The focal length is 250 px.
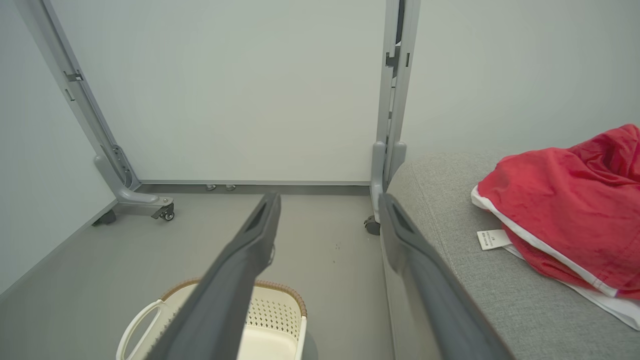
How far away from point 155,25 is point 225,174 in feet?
1.660

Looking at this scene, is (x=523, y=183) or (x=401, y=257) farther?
(x=523, y=183)

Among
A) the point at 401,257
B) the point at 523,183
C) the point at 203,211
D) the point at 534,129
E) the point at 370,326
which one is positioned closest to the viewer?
the point at 401,257

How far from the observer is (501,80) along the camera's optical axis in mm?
678

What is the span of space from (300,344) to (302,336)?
0.041 ft

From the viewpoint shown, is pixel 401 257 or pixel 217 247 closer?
pixel 401 257

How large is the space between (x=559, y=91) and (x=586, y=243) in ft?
2.349

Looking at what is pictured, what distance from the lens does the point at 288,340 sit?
20.48 inches

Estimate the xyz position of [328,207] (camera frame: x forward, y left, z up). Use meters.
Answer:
(0.906, -0.035, -0.107)

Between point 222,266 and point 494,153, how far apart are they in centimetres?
53.8

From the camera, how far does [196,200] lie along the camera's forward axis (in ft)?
3.242

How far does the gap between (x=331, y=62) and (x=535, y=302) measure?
2.214 feet

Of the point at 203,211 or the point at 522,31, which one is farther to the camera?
the point at 203,211

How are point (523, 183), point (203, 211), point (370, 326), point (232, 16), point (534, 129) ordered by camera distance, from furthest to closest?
1. point (203, 211)
2. point (534, 129)
3. point (232, 16)
4. point (370, 326)
5. point (523, 183)

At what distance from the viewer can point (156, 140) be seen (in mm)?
882

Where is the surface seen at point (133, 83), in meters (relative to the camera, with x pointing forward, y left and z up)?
(0.775, 0.602, 0.306)

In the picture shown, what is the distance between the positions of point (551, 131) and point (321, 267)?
0.823m

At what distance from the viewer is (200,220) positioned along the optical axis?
0.887 metres

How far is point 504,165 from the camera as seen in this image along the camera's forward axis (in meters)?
0.309

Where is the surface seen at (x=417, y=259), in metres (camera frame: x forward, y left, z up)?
(0.074, -0.030, -0.025)

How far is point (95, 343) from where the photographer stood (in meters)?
0.548

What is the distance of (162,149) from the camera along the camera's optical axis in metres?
0.899

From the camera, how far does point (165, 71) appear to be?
74.6cm
